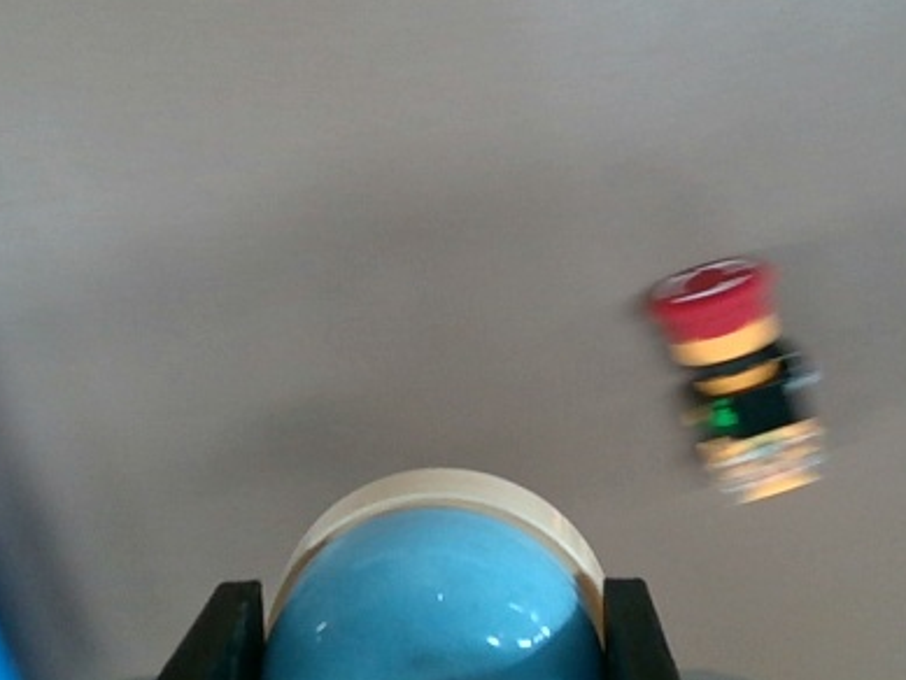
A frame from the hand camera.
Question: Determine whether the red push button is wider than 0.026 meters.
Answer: yes

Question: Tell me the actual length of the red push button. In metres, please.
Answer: 0.082 meters

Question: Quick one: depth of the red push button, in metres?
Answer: 0.297 meters

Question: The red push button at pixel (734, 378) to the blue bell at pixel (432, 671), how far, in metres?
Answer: 0.191 meters

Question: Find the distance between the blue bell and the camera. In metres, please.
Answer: 0.130 meters

